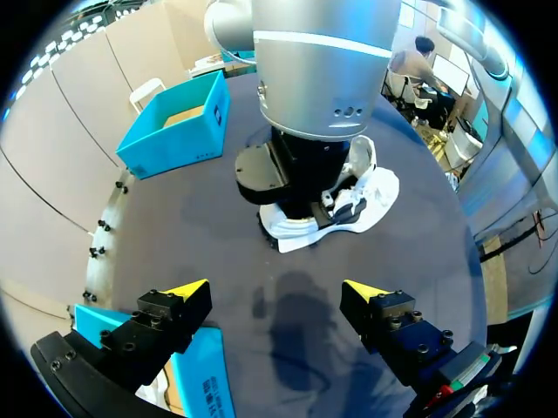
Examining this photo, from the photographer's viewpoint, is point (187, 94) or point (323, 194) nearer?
point (323, 194)

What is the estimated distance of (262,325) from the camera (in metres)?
0.27

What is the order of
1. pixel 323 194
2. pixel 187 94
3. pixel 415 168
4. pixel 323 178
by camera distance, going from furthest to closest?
pixel 187 94 > pixel 415 168 > pixel 323 194 > pixel 323 178

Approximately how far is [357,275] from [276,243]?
15.9 centimetres

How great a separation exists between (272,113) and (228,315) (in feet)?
1.02

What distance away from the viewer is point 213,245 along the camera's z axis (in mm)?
347

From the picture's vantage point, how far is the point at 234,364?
236 mm

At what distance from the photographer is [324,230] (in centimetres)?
32.3

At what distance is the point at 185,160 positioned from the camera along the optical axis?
1.466 feet

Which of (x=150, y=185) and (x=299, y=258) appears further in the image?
(x=150, y=185)

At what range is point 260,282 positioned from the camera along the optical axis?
306 mm

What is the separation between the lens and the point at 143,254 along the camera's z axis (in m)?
0.35

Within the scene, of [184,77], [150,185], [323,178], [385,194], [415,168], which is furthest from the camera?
[184,77]

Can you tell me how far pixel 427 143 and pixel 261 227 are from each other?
222.6 cm

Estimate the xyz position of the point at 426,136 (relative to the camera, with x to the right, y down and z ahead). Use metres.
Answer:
(1.787, -0.924, 1.516)

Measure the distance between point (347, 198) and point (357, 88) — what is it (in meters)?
0.20

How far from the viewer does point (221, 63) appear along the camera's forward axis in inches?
47.46

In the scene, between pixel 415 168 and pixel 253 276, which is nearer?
pixel 253 276

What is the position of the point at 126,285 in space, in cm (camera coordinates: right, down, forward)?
(-36.9, 17.6, 31.4)

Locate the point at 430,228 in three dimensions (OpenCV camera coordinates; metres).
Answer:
(0.346, 0.034, 0.310)

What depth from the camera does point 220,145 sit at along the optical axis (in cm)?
45.5

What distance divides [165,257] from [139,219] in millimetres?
158

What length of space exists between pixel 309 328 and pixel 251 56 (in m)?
1.80
